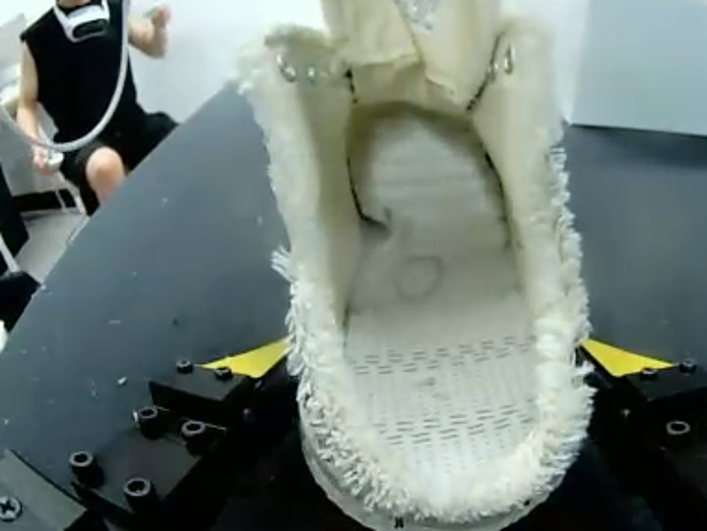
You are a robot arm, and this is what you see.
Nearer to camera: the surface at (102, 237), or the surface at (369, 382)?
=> surface at (369, 382)
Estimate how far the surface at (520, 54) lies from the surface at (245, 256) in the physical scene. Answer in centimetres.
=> 14.4
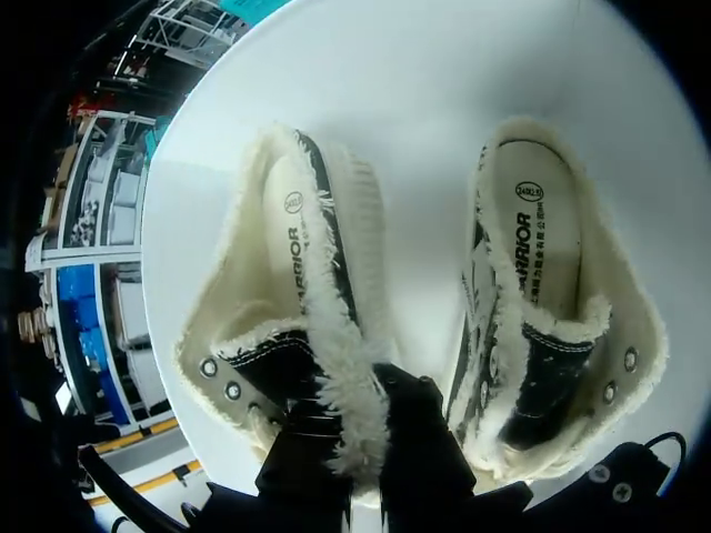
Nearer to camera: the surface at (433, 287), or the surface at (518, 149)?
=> surface at (518, 149)
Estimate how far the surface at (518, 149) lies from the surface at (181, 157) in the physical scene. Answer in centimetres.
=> 23.3
